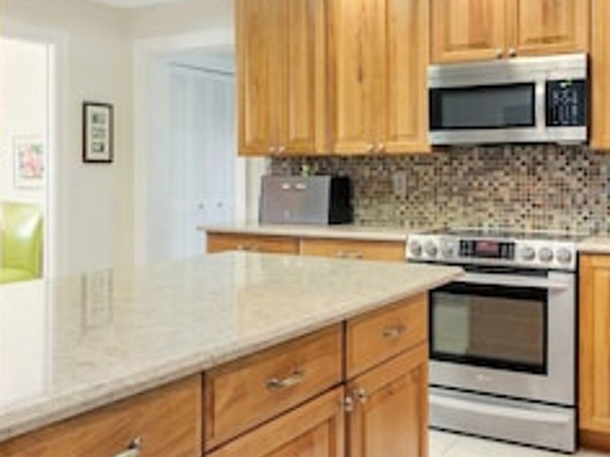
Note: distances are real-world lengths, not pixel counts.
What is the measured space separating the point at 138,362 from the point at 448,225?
10.4 feet

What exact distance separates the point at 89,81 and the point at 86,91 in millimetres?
74

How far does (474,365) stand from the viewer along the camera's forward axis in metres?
3.65

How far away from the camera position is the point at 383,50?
413 cm

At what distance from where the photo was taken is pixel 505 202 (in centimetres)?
414

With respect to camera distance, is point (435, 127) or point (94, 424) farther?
point (435, 127)

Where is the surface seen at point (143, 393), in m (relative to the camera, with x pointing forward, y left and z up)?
(1.30, 0.27, -0.27)

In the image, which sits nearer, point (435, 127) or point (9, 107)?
point (435, 127)

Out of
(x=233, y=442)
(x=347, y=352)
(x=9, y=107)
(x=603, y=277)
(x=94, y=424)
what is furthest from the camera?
(x=9, y=107)

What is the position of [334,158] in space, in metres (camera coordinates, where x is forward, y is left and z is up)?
(4.71, -0.17, 0.43)

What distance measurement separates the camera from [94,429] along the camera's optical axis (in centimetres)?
120

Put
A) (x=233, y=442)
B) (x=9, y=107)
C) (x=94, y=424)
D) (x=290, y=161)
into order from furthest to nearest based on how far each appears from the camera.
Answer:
(x=9, y=107), (x=290, y=161), (x=233, y=442), (x=94, y=424)

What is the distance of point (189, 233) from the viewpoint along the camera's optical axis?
228 inches

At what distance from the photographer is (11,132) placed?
650 cm

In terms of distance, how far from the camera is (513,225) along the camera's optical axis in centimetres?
411

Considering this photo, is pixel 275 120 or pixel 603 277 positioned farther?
pixel 275 120

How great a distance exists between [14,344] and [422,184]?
324 cm

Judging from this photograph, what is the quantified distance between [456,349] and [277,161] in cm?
175

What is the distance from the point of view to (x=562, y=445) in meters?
3.46

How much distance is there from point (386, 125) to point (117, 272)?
2.21m

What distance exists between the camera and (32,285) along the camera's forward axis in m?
2.09

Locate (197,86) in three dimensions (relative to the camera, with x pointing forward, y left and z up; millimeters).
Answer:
(5864, 822, 1090)

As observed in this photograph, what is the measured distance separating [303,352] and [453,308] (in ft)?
6.86
